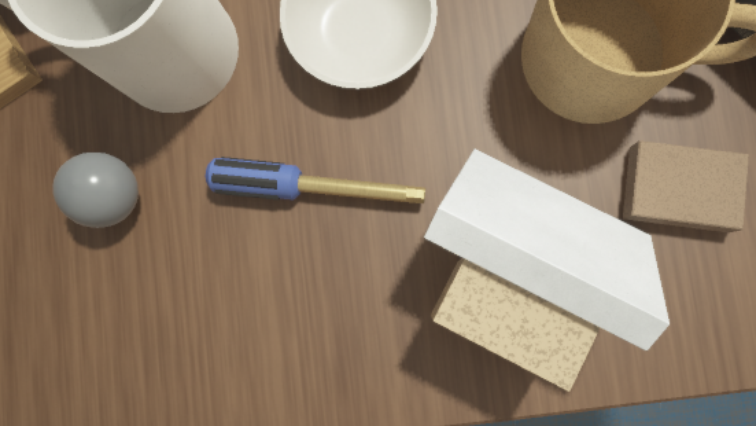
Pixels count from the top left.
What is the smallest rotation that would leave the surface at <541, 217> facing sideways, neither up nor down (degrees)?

about 35°

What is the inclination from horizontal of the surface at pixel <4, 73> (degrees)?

about 0°

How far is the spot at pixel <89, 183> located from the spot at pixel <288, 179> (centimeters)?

about 9.7 cm

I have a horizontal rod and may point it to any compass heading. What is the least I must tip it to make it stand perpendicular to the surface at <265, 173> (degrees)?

about 82°

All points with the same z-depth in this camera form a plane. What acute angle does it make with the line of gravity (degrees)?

about 81°

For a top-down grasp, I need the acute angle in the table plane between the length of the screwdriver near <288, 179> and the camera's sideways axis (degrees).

about 6°

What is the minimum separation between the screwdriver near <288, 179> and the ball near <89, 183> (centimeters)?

about 3.7 cm

